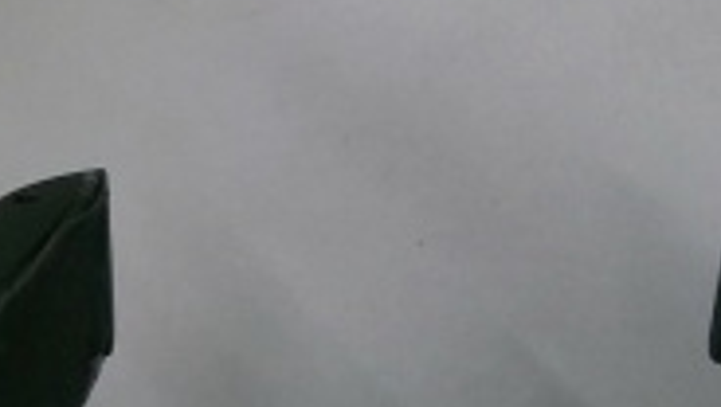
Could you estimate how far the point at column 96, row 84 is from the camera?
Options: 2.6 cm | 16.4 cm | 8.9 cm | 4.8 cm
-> 16.4 cm
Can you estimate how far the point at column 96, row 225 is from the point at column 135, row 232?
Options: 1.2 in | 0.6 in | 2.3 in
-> 2.3 in
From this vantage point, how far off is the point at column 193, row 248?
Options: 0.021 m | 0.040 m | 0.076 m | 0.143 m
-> 0.143 m
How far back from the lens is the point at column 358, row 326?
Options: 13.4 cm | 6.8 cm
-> 13.4 cm
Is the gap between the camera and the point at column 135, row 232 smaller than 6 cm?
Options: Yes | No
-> No
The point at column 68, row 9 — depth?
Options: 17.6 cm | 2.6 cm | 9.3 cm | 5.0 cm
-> 17.6 cm
